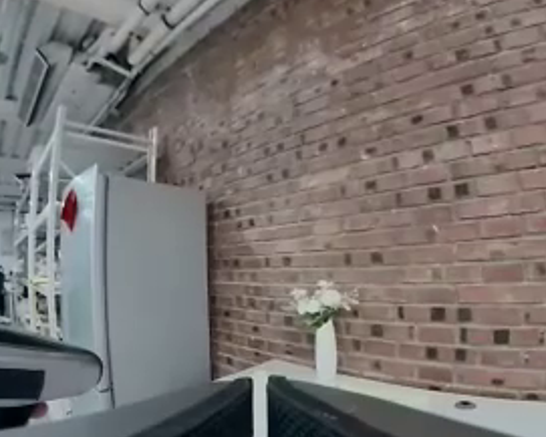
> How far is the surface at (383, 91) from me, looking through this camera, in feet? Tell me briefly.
Estimated at 3.1 feet.
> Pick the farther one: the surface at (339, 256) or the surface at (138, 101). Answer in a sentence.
The surface at (138, 101) is deeper.
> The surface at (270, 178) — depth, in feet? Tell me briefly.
About 4.1 feet from the camera.
